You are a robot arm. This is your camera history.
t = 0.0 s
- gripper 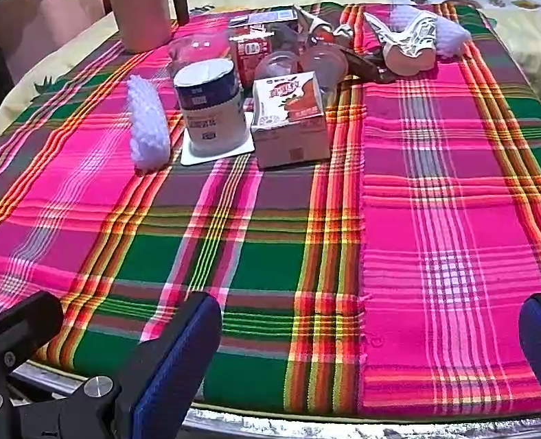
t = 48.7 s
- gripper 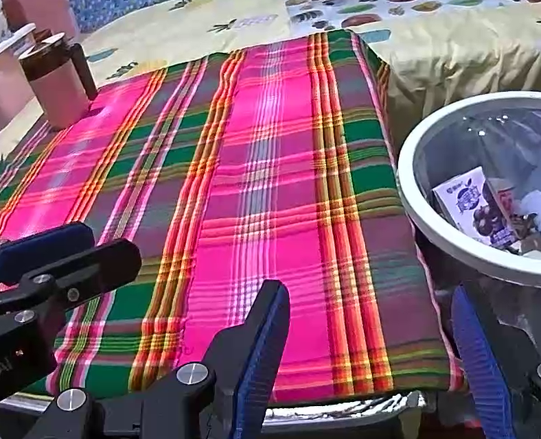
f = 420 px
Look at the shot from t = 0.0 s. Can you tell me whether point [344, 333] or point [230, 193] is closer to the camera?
point [344, 333]

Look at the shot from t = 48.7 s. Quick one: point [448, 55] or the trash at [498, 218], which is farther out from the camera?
point [448, 55]

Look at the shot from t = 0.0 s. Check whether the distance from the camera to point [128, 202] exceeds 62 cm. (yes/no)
no

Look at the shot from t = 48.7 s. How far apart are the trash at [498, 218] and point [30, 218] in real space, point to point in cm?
47.8 cm

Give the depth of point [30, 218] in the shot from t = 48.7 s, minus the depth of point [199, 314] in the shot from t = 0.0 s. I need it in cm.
32.7 cm

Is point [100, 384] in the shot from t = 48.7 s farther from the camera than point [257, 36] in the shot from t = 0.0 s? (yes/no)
no

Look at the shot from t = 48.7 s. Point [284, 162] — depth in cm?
37.6 cm

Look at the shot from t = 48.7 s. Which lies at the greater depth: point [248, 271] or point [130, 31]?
point [130, 31]

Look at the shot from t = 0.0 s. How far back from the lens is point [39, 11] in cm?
96.4 cm

